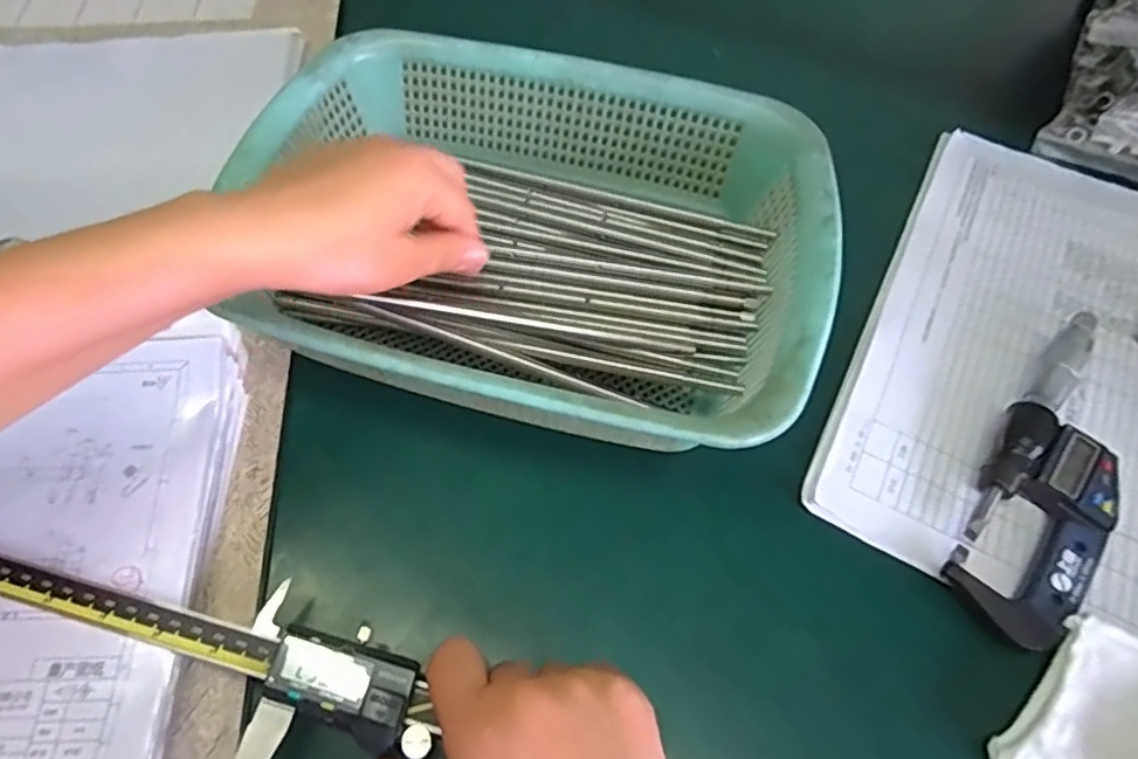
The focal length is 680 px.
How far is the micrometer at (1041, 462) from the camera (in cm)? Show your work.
Opposite edges: (1095, 318), (971, 609)
True size: about 15.6 cm
Size in the image = sqrt((1095 - 971)^2 + (609 - 318)^2) = 316 px
Depth = focal length * true size / size in the image = 680 * 15.6 / 316 = 33.6 cm
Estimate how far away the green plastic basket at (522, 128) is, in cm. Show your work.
Opposite edges: (220, 172), (840, 293)
True size: about 34.8 cm
Size in the image = sqrt((840 - 220)^2 + (293 - 172)^2) = 632 px
Depth = focal length * true size / size in the image = 680 * 34.8 / 632 = 37.4 cm
